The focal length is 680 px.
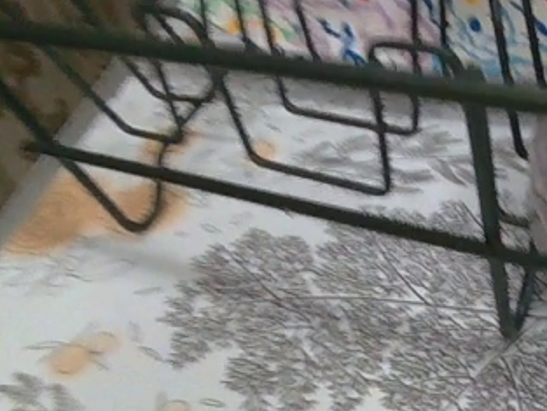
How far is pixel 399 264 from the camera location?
0.23 meters

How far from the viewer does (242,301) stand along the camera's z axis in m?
0.24

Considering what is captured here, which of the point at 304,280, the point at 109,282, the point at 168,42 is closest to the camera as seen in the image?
the point at 168,42

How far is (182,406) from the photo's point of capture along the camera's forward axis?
0.21m

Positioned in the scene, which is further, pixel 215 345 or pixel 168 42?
pixel 215 345

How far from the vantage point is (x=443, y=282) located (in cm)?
21.6

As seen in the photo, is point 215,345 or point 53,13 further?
point 53,13

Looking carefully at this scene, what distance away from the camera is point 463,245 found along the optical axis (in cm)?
14.8

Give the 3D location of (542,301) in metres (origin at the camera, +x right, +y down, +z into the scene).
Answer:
(0.083, 0.030, 0.200)

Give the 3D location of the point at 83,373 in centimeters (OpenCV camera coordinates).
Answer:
(-6.1, 5.5, 23.4)

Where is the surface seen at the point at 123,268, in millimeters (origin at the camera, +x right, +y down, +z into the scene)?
(-54, 23, 262)

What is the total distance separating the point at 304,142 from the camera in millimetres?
282

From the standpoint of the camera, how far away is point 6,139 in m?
0.39

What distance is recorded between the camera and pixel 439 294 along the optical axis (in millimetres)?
213

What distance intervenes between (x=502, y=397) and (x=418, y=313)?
3.8 centimetres

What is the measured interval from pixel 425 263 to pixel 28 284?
0.15m

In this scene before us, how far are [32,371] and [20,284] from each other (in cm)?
4.3

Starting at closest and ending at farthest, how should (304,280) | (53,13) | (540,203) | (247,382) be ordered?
(540,203)
(247,382)
(304,280)
(53,13)

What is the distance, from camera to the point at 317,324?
0.22 metres

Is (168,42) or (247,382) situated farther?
(247,382)

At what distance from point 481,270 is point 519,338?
0.03 m

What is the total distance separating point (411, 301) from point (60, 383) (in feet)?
0.39

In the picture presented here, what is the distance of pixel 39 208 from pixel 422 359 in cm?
17.8
